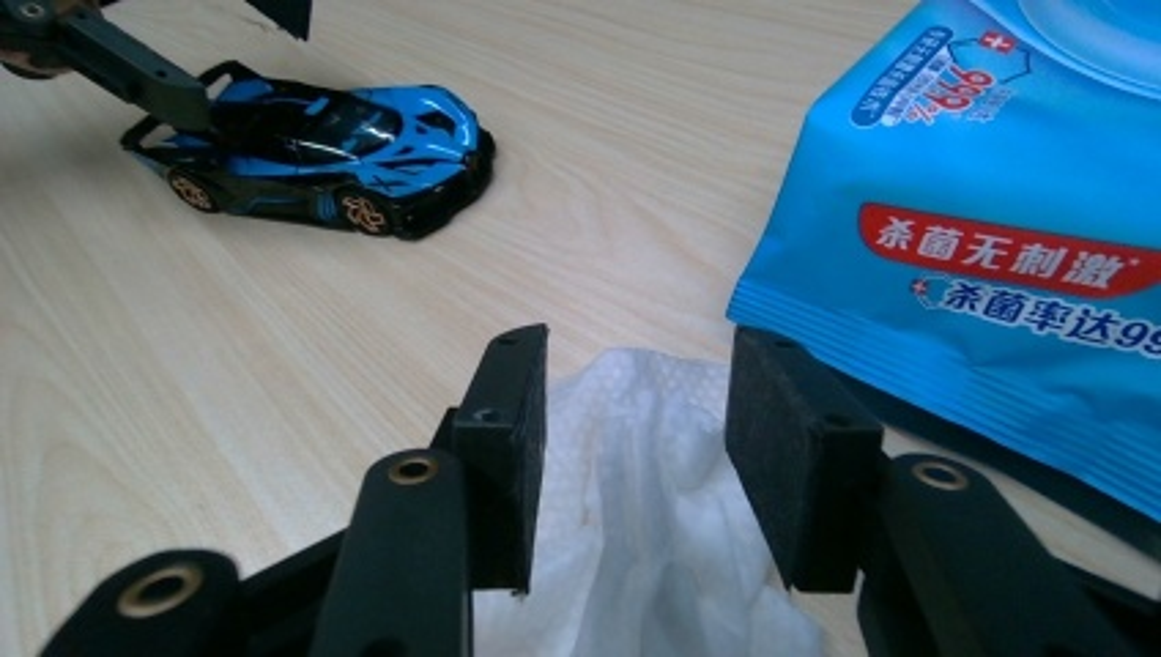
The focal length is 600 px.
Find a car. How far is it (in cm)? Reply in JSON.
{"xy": [365, 160], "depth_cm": 22.2}
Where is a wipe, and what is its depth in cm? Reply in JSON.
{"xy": [954, 266], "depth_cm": 11.6}
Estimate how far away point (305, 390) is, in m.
0.183
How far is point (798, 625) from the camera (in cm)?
12.1
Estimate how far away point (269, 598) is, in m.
0.060
